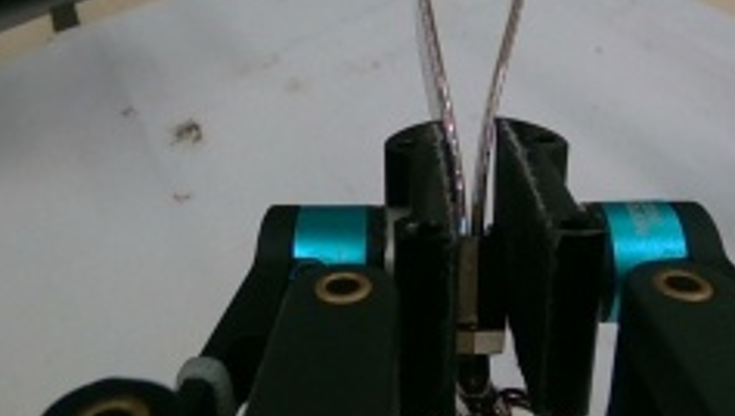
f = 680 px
How far is the spot at pixel <41, 38> from me, looking through this camera? Reply in plain English.
Looks like 538 millimetres.

Can you estimate how far the spot at pixel <308, 166> is from the spot at pixel <587, 184>? Reply in plain English.
Looks like 151 millimetres.

From the camera's viewpoint, is the spot at pixel <637, 172> closer in than the spot at pixel <311, 333>?
No.

Check the photo: how much farther is the spot at pixel <587, 184> than the spot at pixel <283, 237>? Reply in plain English.
It's 258 millimetres deeper.

Give me the range from the camera to the spot at pixel <308, 166>. Reply in plain English.
Approximately 380 millimetres.

From the camera, how far is the spot at pixel <637, 162>? Reply in plain English.
Close to 349 millimetres.

